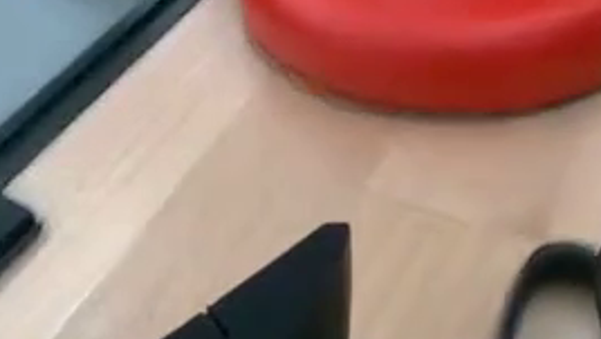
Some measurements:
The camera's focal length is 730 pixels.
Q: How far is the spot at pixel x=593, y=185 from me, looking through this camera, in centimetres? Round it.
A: 18 centimetres
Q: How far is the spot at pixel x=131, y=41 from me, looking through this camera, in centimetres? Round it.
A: 25 centimetres
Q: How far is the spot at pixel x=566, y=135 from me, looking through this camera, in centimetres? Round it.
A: 19 centimetres
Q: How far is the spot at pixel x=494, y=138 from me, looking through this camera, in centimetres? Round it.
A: 19 centimetres
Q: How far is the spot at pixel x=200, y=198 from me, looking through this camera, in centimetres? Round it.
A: 19 centimetres
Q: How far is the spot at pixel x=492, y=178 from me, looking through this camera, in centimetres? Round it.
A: 18 centimetres
